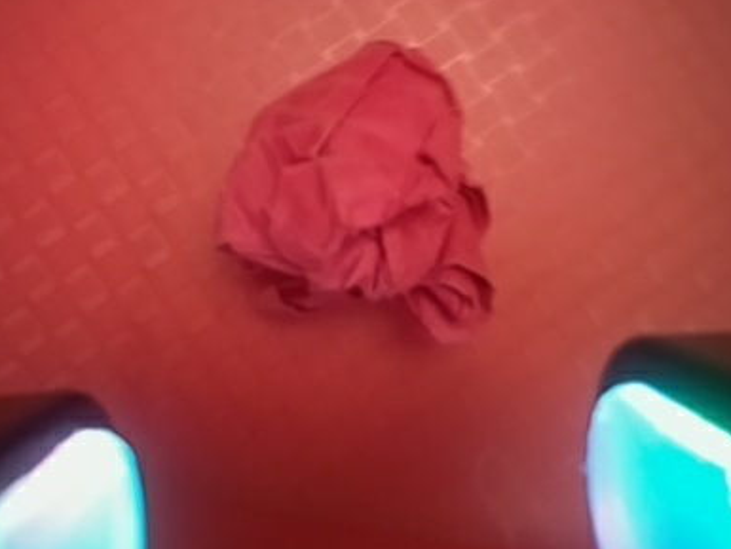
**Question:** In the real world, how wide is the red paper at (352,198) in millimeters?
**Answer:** It's about 46 mm across.

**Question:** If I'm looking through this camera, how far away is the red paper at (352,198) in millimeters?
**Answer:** I'd estimate 94 mm.

